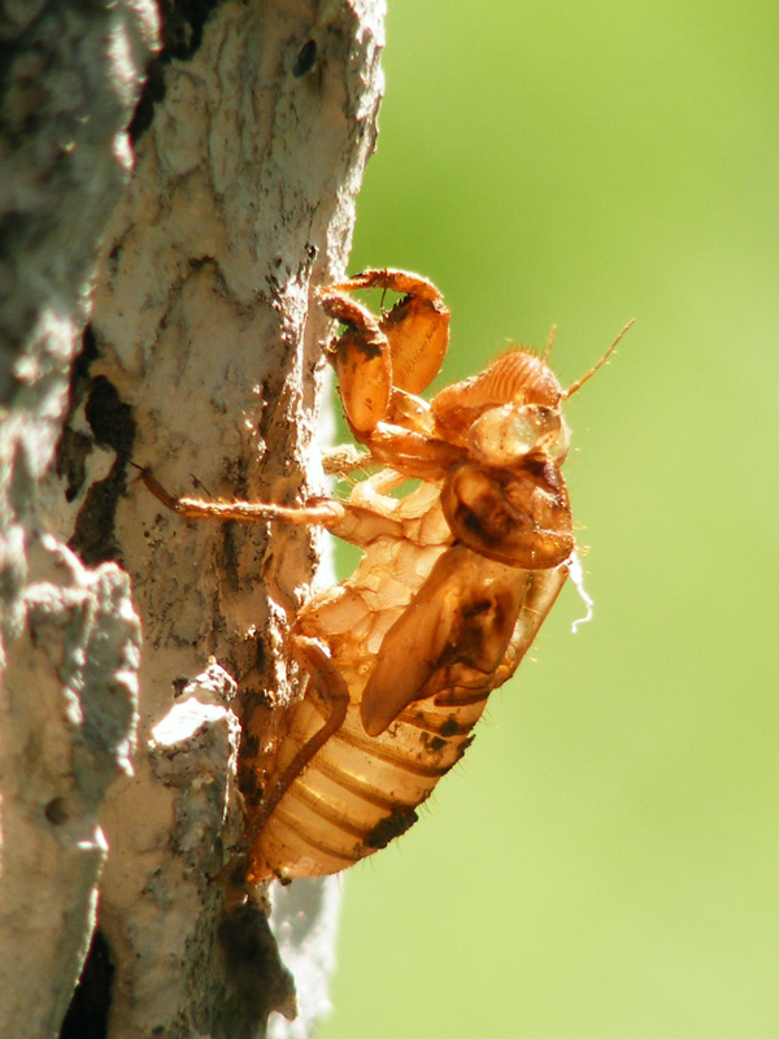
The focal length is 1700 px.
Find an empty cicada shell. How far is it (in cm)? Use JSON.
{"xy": [410, 577], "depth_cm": 8.3}
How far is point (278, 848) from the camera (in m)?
0.078
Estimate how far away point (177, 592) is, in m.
0.072
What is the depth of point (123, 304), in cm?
6.7
